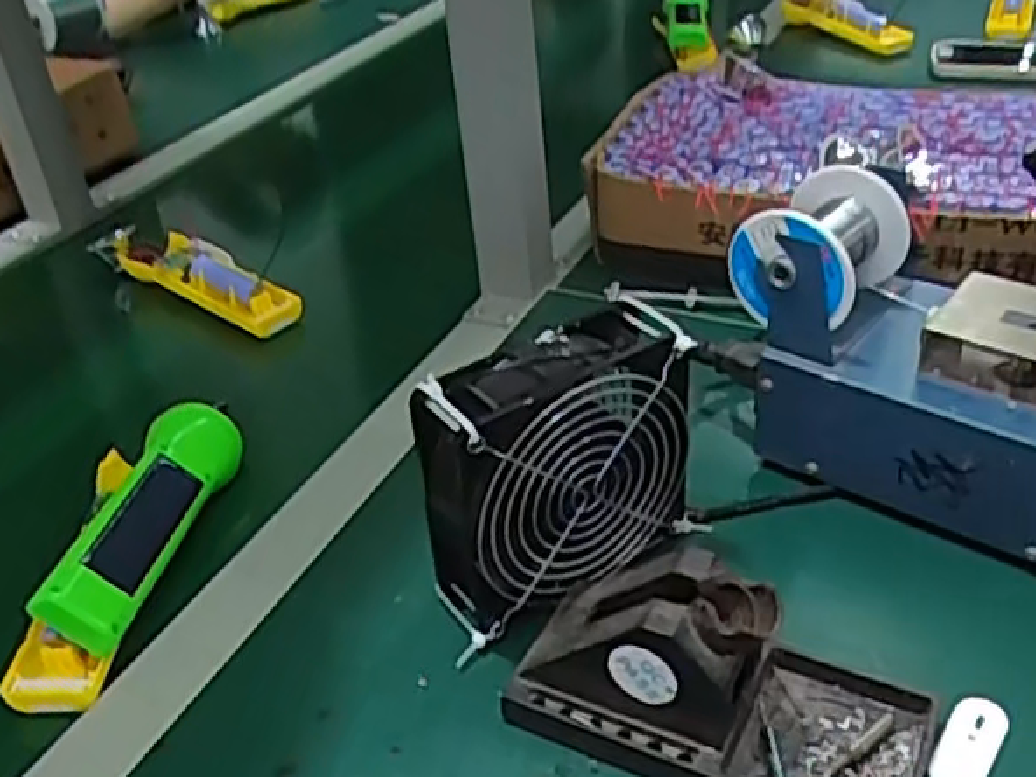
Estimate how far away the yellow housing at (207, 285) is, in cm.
79.1
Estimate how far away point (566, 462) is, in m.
0.46
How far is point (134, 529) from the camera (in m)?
0.52
